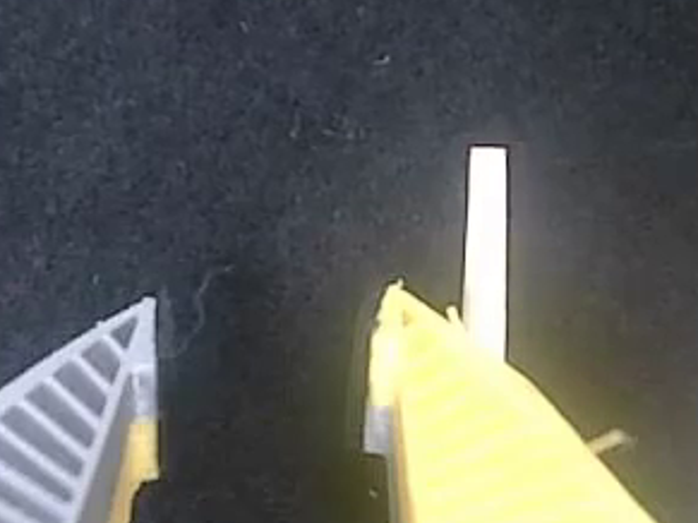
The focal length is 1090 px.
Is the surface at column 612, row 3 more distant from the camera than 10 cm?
yep
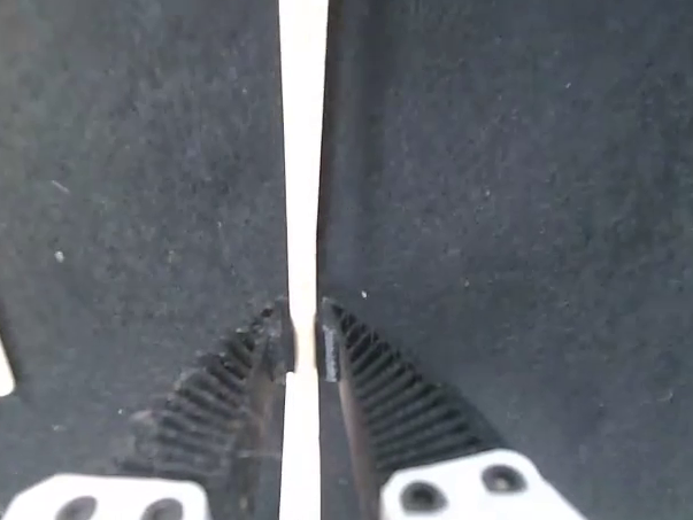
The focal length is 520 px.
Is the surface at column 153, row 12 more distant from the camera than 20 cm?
nope
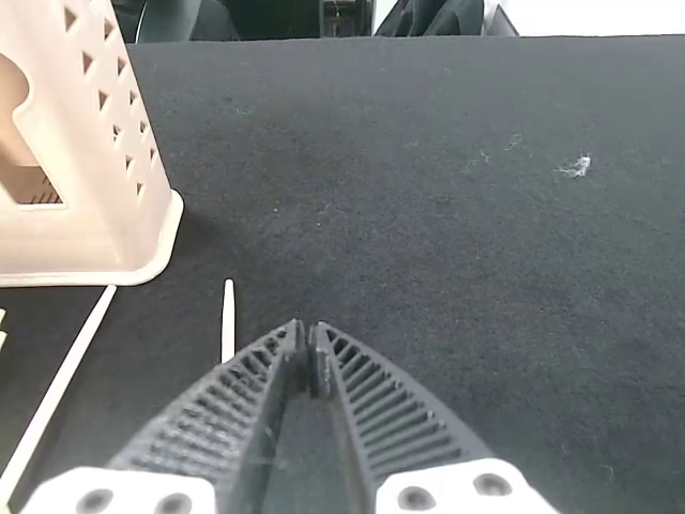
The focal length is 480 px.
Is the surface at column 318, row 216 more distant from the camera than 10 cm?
yep
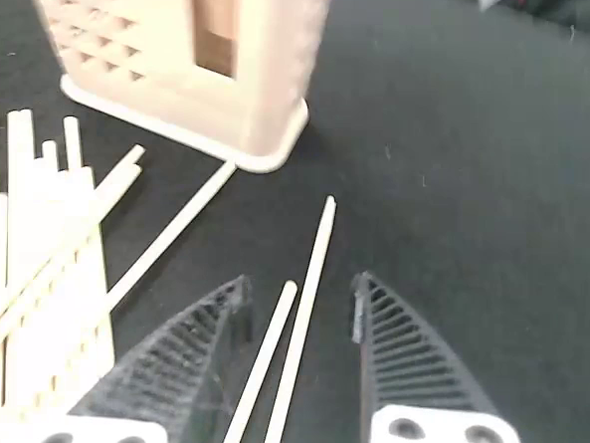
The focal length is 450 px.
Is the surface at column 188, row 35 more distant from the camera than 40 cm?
nope
